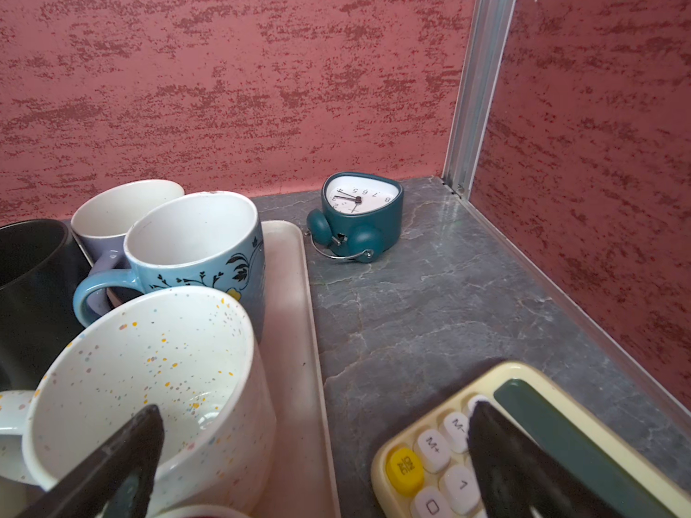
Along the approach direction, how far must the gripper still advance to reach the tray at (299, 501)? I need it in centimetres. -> Around 3.0 centimetres to go.
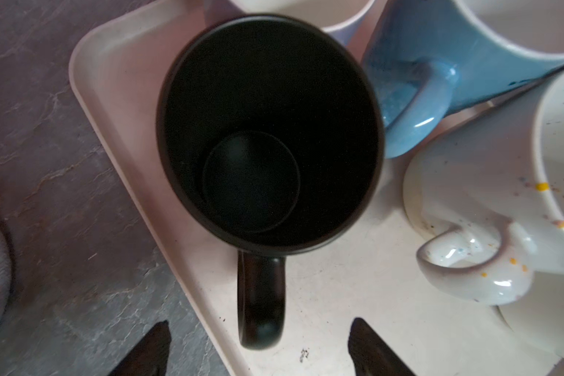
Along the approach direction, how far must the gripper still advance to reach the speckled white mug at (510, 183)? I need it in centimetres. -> Around 3.2 centimetres to go.
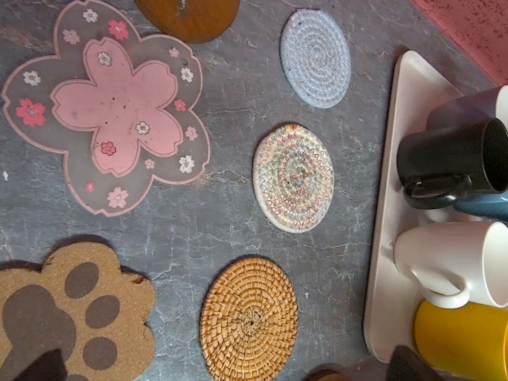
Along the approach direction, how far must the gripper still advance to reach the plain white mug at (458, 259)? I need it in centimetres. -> Around 20.6 centimetres to go.
